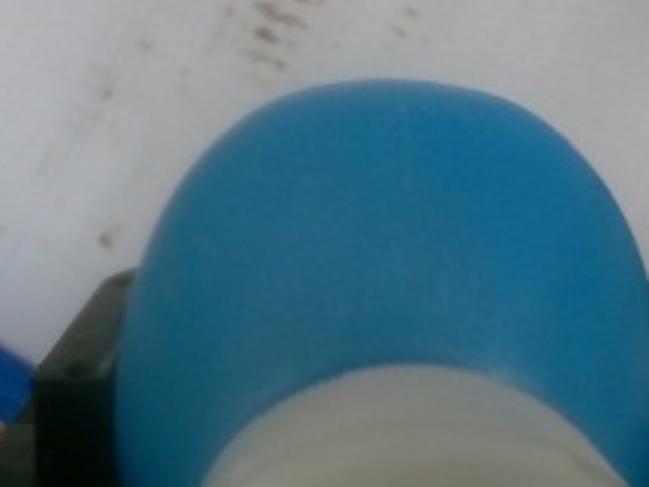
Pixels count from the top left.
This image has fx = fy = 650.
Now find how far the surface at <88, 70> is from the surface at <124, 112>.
roughly 2.7cm
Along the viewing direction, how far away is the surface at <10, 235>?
34.4cm from the camera.
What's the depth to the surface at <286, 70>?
The depth is 33.5cm.
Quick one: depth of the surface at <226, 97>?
The surface at <226, 97> sits about 33.6cm away.
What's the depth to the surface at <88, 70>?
The surface at <88, 70> sits about 33.2cm away.
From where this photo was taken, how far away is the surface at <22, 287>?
The depth is 34.9cm.
